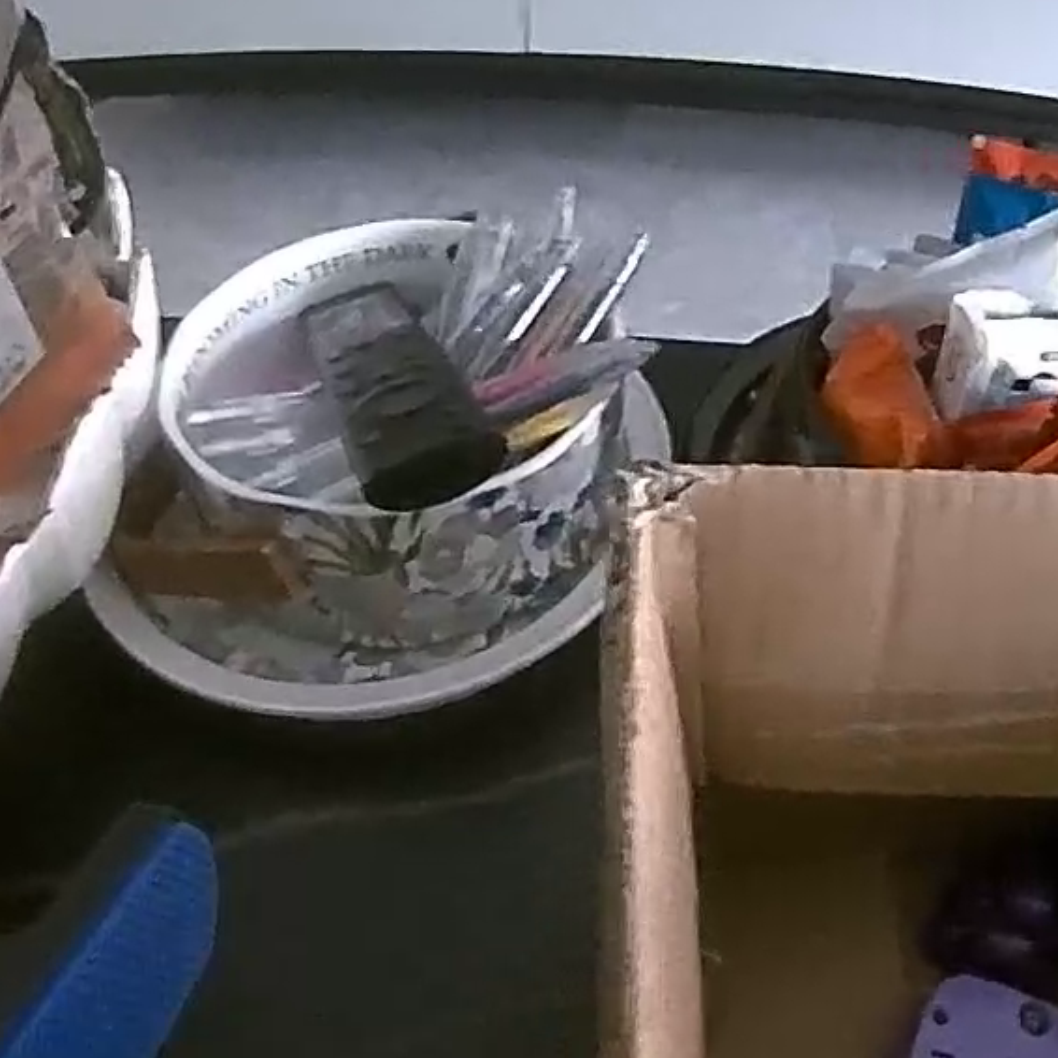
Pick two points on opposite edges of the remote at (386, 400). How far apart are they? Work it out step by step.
Physical span ≈ 3.7 cm
Edges: (339, 420), (462, 370)
Span in pixels = √((462 - 339)² + (420 - 370)²) = 133 px
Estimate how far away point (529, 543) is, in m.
0.329
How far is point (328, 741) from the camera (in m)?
0.327
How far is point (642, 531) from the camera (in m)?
0.188
